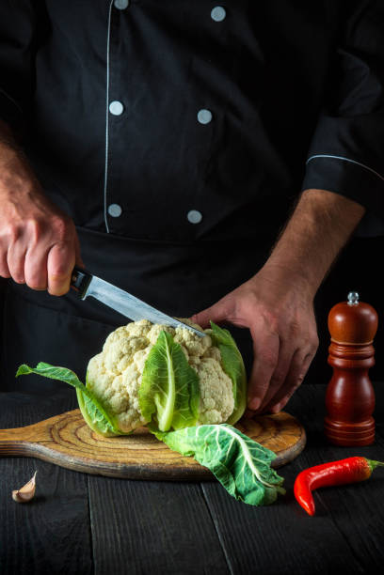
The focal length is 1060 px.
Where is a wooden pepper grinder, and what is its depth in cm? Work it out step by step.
Location: (350, 372)
Edge pixels: (348, 443), (354, 291)
Apparent size = sqrt((354 - 348)^2 + (443 - 291)^2) = 152 px
True size ≈ 16.6 cm
Distance = focal length * true size / apparent size = 1060 * 16.6 / 152 = 115.8 cm
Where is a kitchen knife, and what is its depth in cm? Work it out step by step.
Location: (121, 301)
Edge pixels: (72, 277), (202, 336)
Apparent size = sqrt((202 - 72)^2 + (336 - 277)^2) = 143 px
True size ≈ 16.4 cm
Distance = focal length * true size / apparent size = 1060 * 16.4 / 143 = 121.6 cm
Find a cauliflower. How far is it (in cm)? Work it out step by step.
Location: (132, 363)
Edge pixels: (88, 366), (232, 381)
Apparent size = sqrt((232 - 88)^2 + (381 - 366)^2) = 145 px
True size ≈ 15.8 cm
Distance = focal length * true size / apparent size = 1060 * 15.8 / 145 = 115.5 cm
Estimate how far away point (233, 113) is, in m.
1.37
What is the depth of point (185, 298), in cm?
142.7
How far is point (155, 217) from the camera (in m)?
1.39
